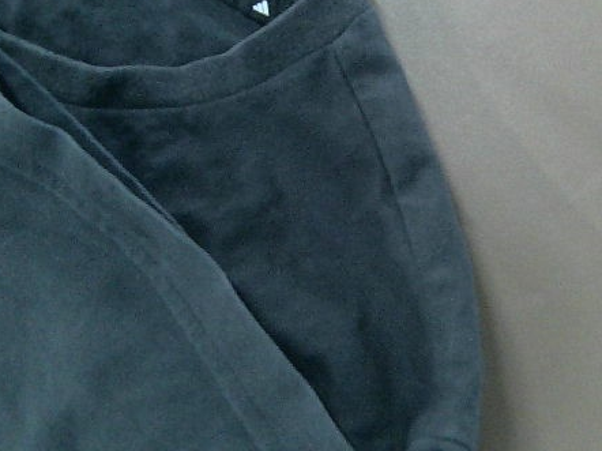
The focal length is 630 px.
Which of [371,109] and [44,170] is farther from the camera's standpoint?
[44,170]

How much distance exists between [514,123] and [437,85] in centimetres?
2.7

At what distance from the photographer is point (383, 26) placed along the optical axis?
0.207 meters

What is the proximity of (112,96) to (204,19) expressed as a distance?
0.138ft

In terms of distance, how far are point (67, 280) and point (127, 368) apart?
40 millimetres

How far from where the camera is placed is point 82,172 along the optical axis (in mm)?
222

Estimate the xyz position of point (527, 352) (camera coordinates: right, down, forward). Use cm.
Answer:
(7.0, 3.9, 19.0)

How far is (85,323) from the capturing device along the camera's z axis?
218 millimetres

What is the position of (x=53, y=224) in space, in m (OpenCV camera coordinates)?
(-0.086, -0.001, 0.227)

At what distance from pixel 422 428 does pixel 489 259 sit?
2.18 inches

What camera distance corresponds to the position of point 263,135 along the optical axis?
0.211 metres

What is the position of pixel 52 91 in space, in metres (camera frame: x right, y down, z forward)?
(-0.089, -0.048, 0.231)

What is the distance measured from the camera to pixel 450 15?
201 mm

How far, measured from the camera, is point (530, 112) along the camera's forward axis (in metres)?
0.193

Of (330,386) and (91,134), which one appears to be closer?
(330,386)

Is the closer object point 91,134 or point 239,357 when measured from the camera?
point 239,357

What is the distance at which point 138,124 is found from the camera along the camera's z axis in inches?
8.78

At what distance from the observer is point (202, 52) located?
21.9 cm

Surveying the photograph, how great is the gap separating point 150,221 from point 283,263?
0.048 metres

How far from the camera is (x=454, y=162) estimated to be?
199 millimetres

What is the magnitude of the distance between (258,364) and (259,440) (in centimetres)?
2.2
